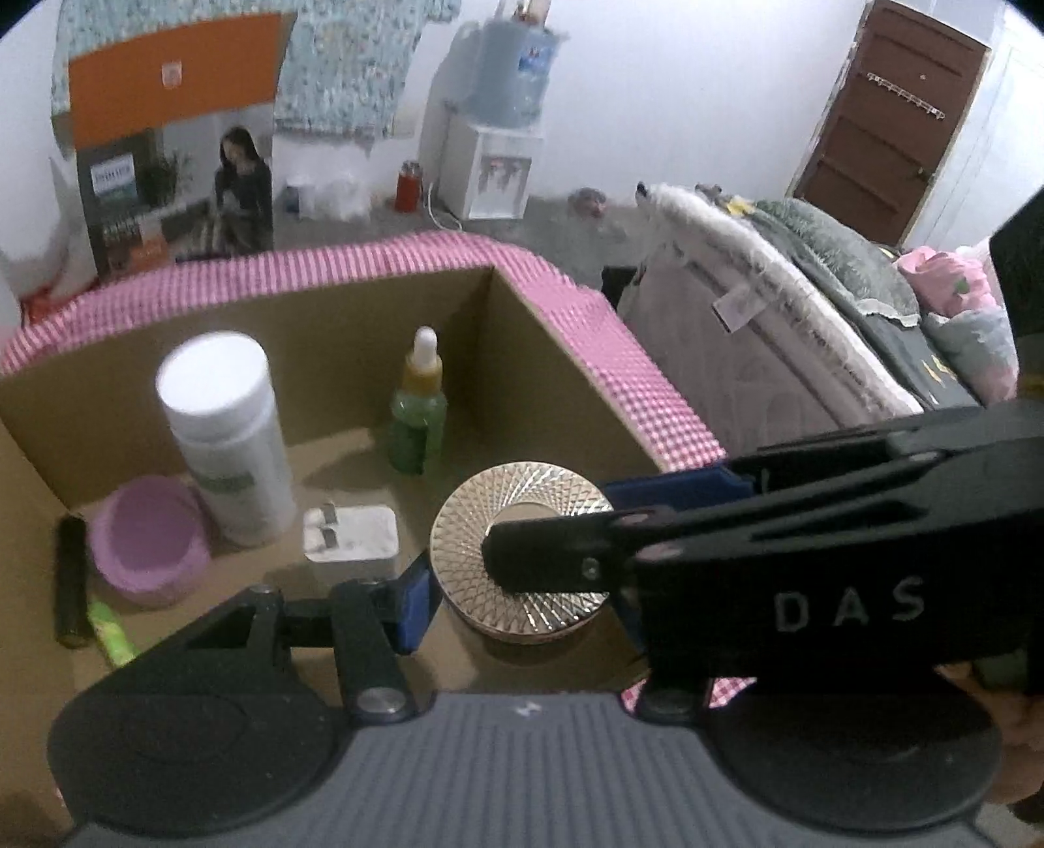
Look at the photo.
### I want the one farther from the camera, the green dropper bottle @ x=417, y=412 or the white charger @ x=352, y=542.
The farther one is the green dropper bottle.

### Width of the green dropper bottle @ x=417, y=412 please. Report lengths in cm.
3 cm

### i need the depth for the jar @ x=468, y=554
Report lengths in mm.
Looks like 134 mm.

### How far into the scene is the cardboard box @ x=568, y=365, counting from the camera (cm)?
The depth is 23 cm.

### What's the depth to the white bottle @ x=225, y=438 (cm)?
That's 18 cm.

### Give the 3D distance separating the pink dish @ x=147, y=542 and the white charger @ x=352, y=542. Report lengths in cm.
About 14 cm.

